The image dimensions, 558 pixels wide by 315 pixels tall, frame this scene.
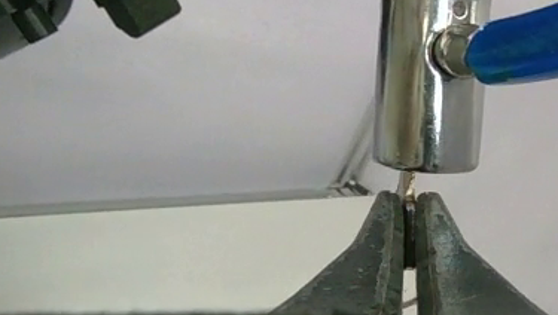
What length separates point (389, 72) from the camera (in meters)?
0.130

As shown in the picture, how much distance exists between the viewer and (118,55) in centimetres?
74.0

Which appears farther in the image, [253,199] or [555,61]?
[253,199]

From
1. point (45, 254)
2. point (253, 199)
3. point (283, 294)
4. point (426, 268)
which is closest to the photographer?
point (426, 268)

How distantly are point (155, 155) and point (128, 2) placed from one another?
24.29 inches

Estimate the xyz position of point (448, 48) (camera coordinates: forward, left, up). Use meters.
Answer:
(0.122, -0.033, 0.022)

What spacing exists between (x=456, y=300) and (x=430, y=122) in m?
0.051

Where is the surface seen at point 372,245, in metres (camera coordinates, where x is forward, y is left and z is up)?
(0.106, -0.016, -0.015)

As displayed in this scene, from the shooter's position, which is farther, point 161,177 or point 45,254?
point 161,177

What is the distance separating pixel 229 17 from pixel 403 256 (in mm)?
704

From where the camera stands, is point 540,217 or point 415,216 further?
point 540,217

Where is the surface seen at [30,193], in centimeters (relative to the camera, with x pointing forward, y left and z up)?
(79.3, 27.2, -4.0)

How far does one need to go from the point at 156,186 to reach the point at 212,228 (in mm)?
124

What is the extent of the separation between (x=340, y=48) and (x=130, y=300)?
0.439 meters

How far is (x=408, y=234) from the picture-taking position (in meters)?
0.113

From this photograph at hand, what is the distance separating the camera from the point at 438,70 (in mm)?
125

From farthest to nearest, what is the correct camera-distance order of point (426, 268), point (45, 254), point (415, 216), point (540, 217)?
point (540, 217), point (45, 254), point (415, 216), point (426, 268)

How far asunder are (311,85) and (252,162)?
141 millimetres

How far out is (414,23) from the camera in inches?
4.94

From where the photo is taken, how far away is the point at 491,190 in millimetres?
875

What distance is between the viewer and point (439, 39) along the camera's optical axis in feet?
0.405

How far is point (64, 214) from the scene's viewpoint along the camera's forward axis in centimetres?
73.4

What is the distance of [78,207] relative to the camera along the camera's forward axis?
79.4 centimetres
